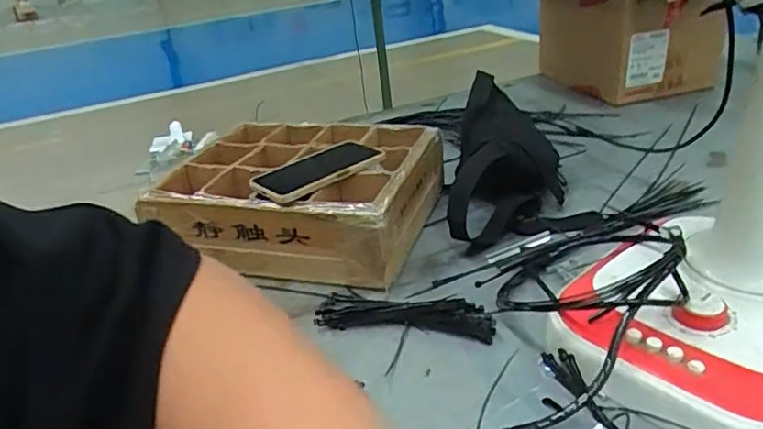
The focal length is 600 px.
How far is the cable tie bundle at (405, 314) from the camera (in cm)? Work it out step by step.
Opposite edges: (319, 305), (495, 323)
Actual size: about 18.7 cm
Size in the image = sqrt((495 - 319)^2 + (323 - 305)^2) = 177 px
Depth = focal length * actual size / size in the image = 600 * 18.7 / 177 = 63.4 cm
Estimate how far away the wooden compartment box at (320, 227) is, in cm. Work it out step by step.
Opposite edges: (136, 200), (429, 215)
Actual size: about 41.1 cm
Size in the image = sqrt((429 - 136)^2 + (215 - 200)^2) = 293 px
Depth = focal length * actual size / size in the image = 600 * 41.1 / 293 = 84.2 cm
